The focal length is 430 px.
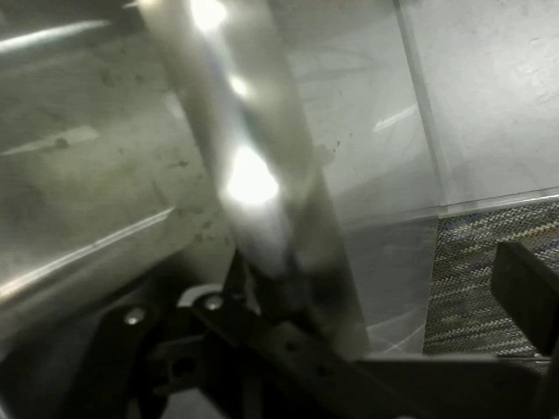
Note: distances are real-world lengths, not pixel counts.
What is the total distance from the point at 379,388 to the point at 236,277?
0.063 meters

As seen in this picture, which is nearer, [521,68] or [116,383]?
[116,383]

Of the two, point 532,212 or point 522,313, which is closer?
point 522,313

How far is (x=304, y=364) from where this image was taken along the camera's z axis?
0.086 m

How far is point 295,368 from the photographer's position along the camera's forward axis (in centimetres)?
8.5

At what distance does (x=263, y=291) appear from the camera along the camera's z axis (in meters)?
0.124

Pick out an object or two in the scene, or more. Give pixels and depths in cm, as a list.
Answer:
- shiny handle [251,175]: 11.1 cm

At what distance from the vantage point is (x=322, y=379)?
8.2cm

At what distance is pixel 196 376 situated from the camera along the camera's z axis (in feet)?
0.374

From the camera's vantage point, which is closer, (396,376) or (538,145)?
(396,376)

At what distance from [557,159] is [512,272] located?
760 millimetres

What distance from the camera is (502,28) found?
70.8 centimetres

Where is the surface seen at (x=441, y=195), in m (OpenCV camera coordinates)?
(0.333, -0.029, 0.862)

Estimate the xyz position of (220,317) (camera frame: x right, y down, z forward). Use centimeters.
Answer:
(-1.5, 2.8, 11.0)

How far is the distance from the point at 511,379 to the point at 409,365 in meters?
0.021

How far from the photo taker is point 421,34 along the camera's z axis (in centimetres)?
75.5

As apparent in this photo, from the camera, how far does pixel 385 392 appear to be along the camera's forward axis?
7.5cm
